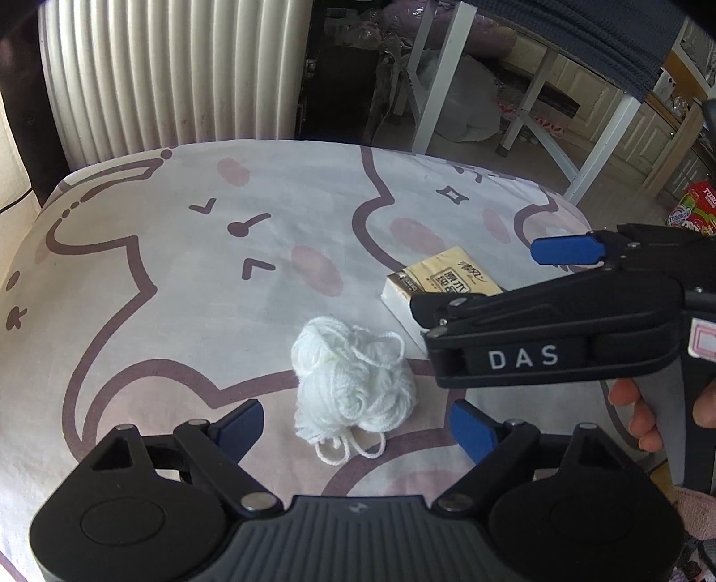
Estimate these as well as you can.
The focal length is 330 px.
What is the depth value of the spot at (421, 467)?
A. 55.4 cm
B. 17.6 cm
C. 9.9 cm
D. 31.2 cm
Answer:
B.
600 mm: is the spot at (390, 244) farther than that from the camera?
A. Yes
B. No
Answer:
B.
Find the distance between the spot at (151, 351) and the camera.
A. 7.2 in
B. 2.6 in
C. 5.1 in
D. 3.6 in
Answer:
A.
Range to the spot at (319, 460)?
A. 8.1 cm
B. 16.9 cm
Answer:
B.
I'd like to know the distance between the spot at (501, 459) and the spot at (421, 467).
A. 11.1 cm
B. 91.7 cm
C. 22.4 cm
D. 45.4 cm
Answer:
A.
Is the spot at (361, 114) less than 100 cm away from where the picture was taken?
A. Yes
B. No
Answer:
A.
